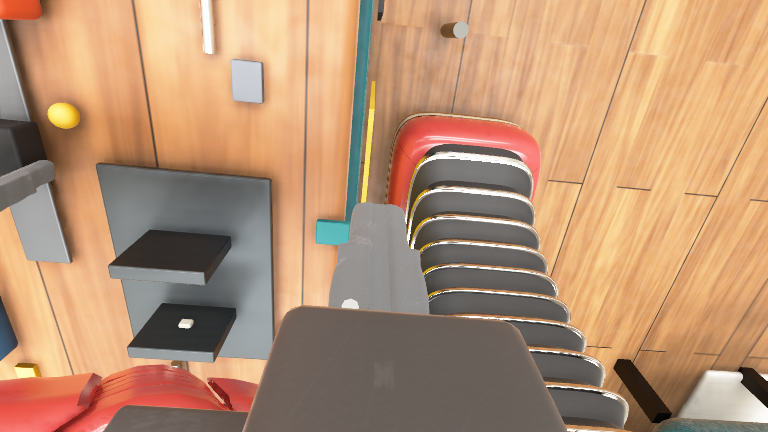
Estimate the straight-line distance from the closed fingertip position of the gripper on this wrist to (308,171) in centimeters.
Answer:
22.1

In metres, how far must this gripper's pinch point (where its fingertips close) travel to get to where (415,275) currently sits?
0.056

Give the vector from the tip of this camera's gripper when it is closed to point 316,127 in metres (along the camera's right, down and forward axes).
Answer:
(-0.059, -0.084, 0.187)

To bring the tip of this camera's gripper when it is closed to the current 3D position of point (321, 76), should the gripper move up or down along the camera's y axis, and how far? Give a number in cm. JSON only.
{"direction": "up", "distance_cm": 12.4}

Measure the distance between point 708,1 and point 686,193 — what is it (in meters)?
0.638

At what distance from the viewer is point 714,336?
68.08 inches

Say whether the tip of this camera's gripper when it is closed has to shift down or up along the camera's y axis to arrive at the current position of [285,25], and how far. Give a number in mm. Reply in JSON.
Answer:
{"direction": "up", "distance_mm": 160}

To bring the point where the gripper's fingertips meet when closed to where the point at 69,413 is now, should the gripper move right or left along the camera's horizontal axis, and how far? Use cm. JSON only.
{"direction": "left", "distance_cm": 9.2}

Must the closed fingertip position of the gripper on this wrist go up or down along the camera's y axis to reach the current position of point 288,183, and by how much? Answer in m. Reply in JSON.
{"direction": "up", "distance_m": 0.034}

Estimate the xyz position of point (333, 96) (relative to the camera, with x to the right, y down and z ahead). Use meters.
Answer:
(-0.045, -0.106, 0.344)

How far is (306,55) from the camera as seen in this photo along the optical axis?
32.9 cm

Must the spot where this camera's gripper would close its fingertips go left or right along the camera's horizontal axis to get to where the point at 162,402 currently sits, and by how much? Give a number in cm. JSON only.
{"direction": "left", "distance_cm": 6.8}

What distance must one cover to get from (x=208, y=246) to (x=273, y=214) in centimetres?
6.7

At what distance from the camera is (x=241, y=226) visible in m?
0.383

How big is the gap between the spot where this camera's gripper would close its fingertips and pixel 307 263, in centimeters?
26.6

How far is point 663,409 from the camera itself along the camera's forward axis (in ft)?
5.054

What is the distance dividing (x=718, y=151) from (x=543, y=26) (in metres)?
0.796

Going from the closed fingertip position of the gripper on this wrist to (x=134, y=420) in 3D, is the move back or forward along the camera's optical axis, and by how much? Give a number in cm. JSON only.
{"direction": "back", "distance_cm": 11.3}

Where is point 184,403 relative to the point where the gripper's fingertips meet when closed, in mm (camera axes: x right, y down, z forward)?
(-62, 59, -42)

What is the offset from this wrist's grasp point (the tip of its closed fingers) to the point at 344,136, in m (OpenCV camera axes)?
(-0.034, -0.077, 0.195)
